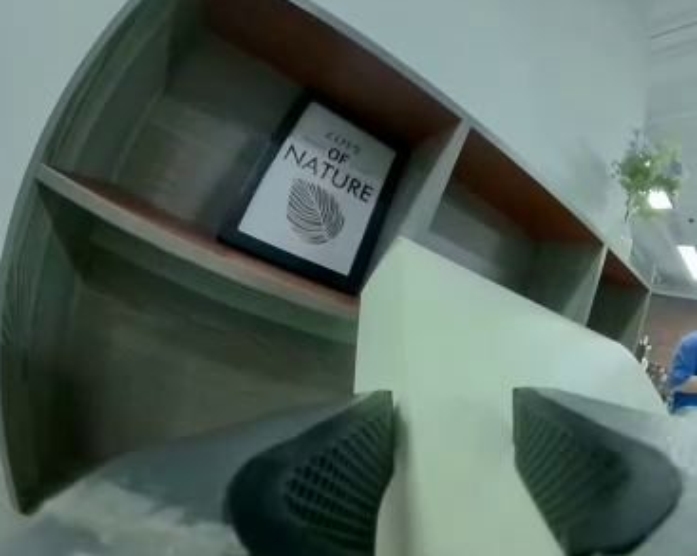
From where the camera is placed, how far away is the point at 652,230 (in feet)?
6.59

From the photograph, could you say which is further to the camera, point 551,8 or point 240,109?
point 551,8

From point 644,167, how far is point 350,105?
1.940ft

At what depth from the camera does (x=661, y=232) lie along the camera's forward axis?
6.273 feet

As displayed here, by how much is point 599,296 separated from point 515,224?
333mm

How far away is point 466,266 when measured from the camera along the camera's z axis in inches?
16.13

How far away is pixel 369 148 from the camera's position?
335 millimetres

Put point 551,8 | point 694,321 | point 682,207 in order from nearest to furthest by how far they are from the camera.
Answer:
point 551,8 < point 682,207 < point 694,321

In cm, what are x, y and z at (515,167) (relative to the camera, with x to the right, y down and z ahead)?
(18.1, -12.5, 26.5)

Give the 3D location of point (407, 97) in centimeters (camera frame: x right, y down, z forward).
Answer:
(4.8, -17.8, 24.6)

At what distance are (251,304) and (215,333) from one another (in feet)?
0.19

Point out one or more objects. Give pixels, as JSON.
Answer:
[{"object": "board", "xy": [458, 511]}]

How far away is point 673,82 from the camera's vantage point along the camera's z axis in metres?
0.73

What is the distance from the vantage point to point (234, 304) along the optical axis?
0.33 m

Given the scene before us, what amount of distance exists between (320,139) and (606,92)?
767mm

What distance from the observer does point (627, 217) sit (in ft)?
1.36

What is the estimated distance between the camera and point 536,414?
0.247 ft

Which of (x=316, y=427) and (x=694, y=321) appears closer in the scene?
(x=316, y=427)
